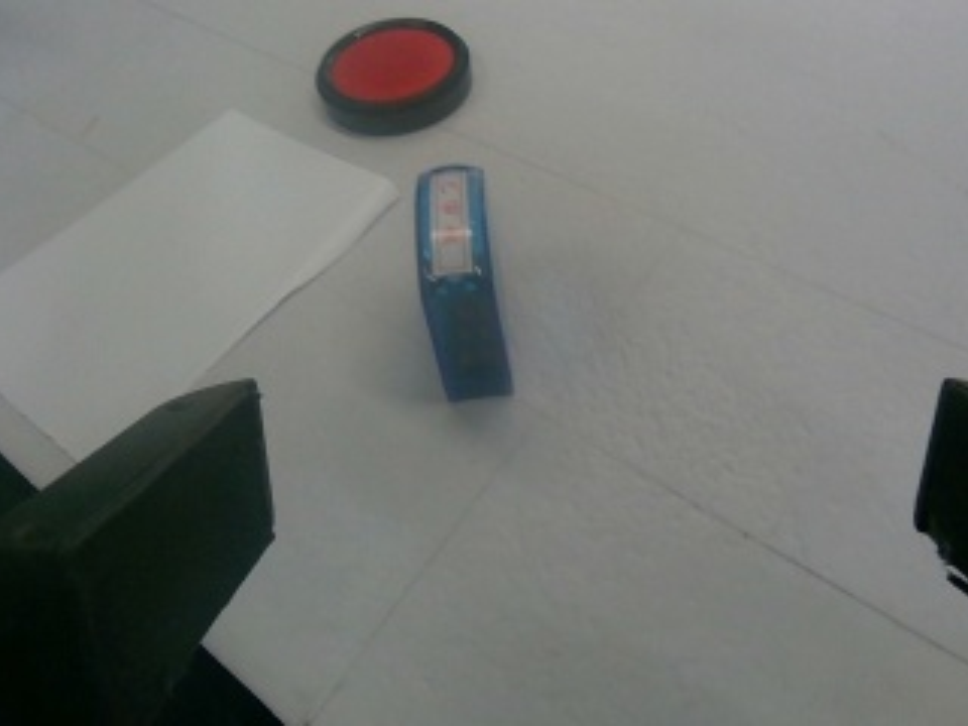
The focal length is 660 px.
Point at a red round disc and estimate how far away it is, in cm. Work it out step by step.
Pixel: (397, 62)
Edges: (334, 65), (452, 65)
Size in the image = 452 - 334 = 118 px
Real size ≈ 5.4 cm
Depth = focal length · real size / size in the image = 660 · 5.4 / 118 = 30.2 cm
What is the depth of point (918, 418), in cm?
19.7
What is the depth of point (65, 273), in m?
0.26
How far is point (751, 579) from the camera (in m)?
0.18
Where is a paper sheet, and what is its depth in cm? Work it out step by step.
Pixel: (92, 331)
Edges: (3, 393), (335, 160)
Size in the image = √((335 - 3)² + (393 - 160)²) = 406 px
Real size ≈ 14.8 cm
Depth = focal length · real size / size in the image = 660 · 14.8 / 406 = 24.1 cm
